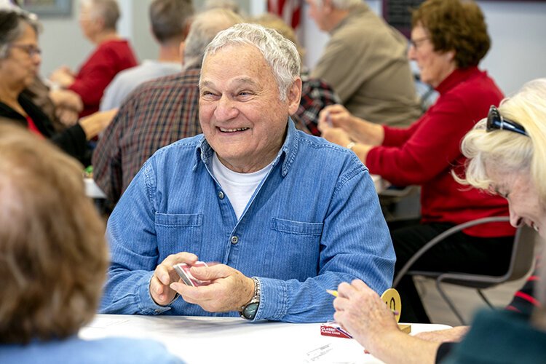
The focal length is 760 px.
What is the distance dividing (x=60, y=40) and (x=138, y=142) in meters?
5.70

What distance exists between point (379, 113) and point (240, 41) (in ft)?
9.57

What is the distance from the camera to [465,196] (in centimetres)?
352

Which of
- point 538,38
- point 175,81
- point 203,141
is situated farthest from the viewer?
point 538,38

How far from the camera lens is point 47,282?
0.97 metres

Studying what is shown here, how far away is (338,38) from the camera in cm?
495

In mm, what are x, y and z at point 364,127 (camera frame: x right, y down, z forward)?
(479, -285, 3990)

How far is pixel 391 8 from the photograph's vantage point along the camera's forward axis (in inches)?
300

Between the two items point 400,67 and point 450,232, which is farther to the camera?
point 400,67

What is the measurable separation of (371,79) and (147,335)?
3413 millimetres

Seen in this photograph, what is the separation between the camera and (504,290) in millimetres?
5223

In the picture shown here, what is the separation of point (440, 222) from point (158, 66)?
2.19m

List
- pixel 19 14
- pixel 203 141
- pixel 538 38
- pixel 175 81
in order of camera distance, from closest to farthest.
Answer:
pixel 203 141, pixel 175 81, pixel 19 14, pixel 538 38

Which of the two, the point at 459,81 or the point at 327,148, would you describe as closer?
the point at 327,148

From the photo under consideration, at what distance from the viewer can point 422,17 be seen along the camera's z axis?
3.79m

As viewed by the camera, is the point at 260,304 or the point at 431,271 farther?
the point at 431,271

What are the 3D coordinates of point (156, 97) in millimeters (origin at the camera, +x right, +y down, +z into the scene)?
(-485, -355, 3180)

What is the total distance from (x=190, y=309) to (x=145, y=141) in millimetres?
1271

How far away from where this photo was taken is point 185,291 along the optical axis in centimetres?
175

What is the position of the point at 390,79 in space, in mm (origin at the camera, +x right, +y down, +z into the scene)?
(760, -661, 4914)

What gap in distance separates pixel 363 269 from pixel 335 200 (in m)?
0.21

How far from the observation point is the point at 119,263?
2057 millimetres

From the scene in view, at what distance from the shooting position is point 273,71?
2131mm
